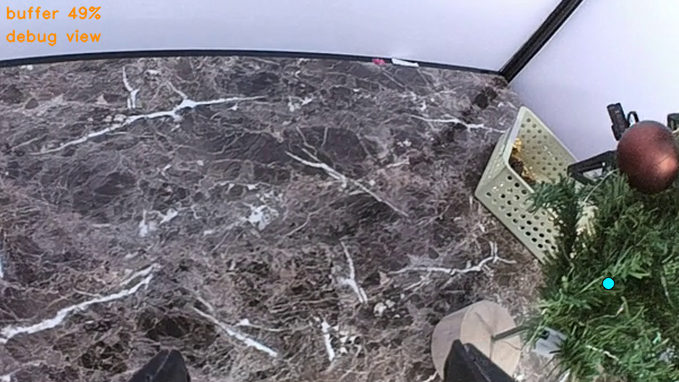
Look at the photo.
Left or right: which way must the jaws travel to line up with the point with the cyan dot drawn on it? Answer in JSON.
{"result": "right"}
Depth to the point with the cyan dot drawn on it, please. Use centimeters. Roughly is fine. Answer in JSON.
{"result_cm": 18}
